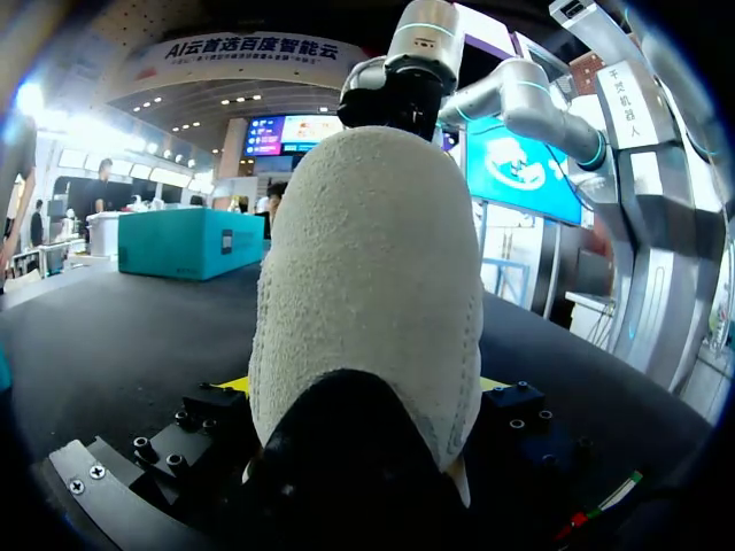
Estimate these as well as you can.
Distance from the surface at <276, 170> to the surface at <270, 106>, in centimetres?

Around 216 cm.

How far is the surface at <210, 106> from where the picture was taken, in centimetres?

Around 442 cm.

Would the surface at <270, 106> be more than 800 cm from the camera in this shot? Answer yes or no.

No.

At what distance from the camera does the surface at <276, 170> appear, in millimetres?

Around 6020 mm.

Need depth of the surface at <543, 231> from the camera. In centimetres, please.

Around 156 cm.

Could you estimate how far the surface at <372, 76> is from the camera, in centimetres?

Around 20 cm.

